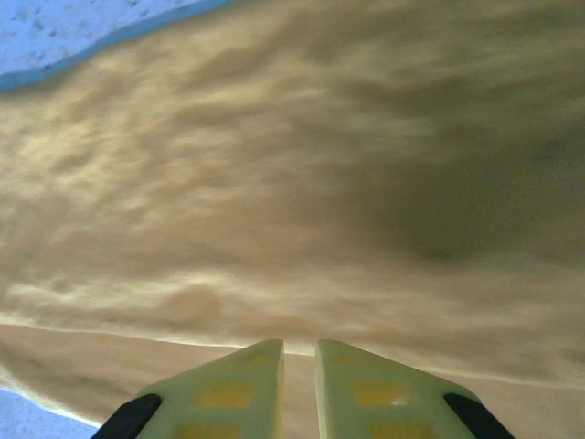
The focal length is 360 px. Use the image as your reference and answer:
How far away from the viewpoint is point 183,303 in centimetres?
16.0

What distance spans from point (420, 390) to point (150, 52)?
126 mm

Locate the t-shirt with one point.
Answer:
[274,183]

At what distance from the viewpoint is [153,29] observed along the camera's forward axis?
11.7cm

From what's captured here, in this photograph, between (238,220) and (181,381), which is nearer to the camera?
(181,381)

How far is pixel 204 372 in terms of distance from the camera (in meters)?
0.072

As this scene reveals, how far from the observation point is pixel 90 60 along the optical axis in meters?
0.132

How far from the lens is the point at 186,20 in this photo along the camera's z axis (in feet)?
0.362

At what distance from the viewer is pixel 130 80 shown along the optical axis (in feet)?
0.417

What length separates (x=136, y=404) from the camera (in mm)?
61

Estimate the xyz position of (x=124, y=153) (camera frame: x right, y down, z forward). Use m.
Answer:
(-0.066, -0.027, 0.139)

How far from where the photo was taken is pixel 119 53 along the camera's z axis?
12.5cm

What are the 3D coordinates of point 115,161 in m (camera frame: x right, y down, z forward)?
(-0.071, -0.025, 0.142)

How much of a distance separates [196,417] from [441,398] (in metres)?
0.041

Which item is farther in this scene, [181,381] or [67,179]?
[67,179]

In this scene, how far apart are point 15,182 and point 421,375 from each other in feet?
0.639

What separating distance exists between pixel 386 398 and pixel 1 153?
0.195m

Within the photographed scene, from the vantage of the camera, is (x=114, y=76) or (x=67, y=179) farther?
(x=67, y=179)
